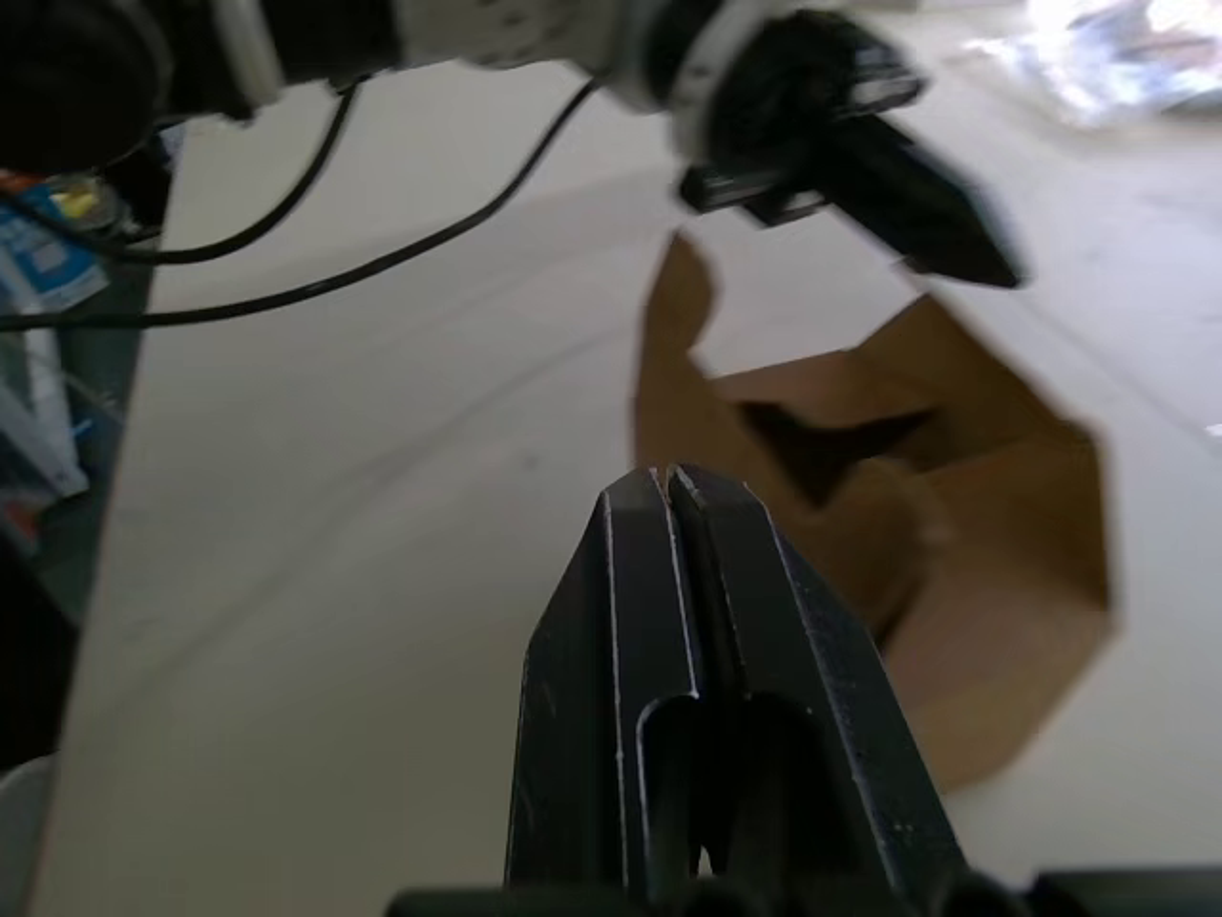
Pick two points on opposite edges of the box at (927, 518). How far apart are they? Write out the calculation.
Real size ≈ 12.9 cm
Edges: (673, 246), (1076, 677)
Size in the image = √((1076 - 673)² + (677 - 246)²) = 590 px
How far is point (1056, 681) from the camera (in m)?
0.163
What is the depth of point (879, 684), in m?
0.062
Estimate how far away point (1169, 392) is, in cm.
28.7
